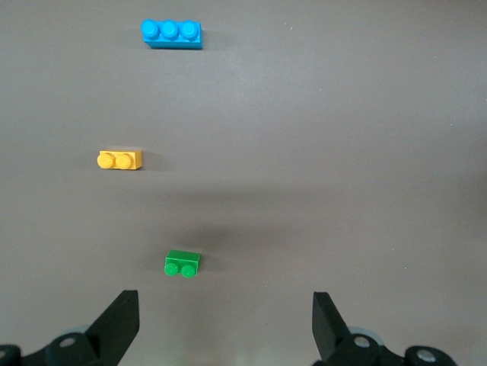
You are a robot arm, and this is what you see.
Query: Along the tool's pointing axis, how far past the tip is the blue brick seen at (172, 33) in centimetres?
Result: around 33.1cm
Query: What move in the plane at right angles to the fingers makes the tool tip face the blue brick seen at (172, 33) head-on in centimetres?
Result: 10.8cm left, 27.8cm up
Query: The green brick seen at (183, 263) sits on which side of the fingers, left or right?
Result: left
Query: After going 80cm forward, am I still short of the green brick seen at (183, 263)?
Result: no
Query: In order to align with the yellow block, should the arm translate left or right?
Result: left
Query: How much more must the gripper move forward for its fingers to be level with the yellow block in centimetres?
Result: around 35.4cm
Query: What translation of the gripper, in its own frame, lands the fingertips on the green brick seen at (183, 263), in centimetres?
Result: 11.0cm left, 11.9cm down, 38.7cm forward
